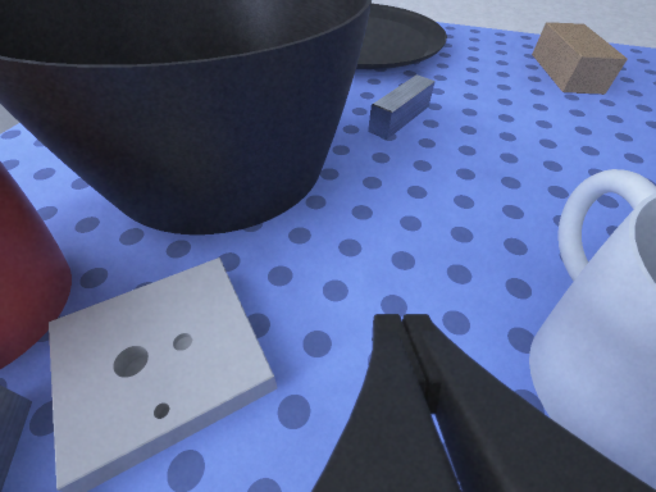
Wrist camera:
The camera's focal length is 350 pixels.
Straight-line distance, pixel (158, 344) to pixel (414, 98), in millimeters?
249 mm

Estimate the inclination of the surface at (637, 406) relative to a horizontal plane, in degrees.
86 degrees

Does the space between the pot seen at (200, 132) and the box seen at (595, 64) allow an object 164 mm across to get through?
yes

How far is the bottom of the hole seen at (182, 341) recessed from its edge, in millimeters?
3 mm

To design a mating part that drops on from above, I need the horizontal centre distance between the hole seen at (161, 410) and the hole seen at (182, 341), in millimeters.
27 mm

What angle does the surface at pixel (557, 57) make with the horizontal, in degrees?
90 degrees

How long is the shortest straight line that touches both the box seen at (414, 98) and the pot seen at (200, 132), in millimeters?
36 mm

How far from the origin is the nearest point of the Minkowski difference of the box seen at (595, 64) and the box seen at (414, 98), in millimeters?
141 mm

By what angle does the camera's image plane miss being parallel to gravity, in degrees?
49 degrees

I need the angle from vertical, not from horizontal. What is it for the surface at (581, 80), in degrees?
0 degrees

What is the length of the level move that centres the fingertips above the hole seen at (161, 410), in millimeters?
83 mm

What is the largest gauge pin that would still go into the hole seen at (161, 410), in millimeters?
6 mm

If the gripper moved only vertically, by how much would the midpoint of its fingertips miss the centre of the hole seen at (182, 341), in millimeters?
83 mm

